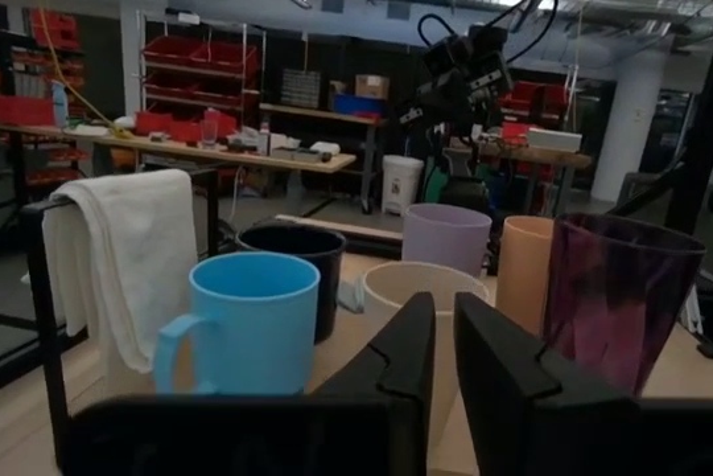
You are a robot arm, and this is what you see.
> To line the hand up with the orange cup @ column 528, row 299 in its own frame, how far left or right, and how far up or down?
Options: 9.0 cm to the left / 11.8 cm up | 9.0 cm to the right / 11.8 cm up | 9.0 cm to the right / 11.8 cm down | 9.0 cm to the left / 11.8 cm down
9.0 cm to the right / 11.8 cm down
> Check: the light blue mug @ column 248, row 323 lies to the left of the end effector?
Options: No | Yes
Yes
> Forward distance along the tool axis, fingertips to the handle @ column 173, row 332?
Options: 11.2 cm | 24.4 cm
11.2 cm
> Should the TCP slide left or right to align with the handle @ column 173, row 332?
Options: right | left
left
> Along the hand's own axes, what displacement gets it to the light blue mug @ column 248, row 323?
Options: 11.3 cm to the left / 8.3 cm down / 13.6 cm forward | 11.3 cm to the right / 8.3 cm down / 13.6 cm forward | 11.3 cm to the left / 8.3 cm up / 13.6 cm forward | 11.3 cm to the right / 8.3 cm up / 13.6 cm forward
11.3 cm to the left / 8.3 cm down / 13.6 cm forward
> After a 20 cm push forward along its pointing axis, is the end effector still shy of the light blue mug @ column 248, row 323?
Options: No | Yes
No
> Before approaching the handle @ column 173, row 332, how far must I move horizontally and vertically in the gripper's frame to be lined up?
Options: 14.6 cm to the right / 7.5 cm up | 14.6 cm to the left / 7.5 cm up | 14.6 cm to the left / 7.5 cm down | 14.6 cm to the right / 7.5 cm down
14.6 cm to the left / 7.5 cm down
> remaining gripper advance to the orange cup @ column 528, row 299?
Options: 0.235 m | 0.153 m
0.235 m
